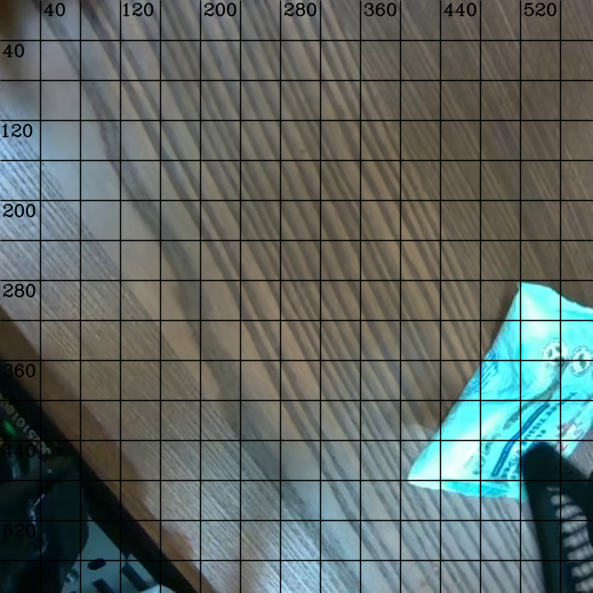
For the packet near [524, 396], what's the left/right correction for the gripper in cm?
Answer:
The TCP must translate sideways to align with the packet near [524, 396], by 9 cm right.
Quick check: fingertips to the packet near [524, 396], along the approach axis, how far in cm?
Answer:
In the gripper's forward direction, the gap from the tips to the packet near [524, 396] measures 14 cm.
